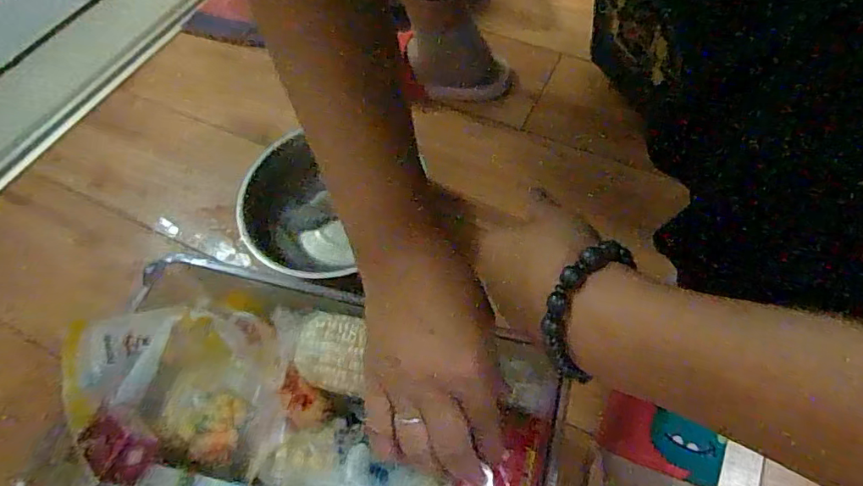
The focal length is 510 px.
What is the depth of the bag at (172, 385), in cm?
36.3
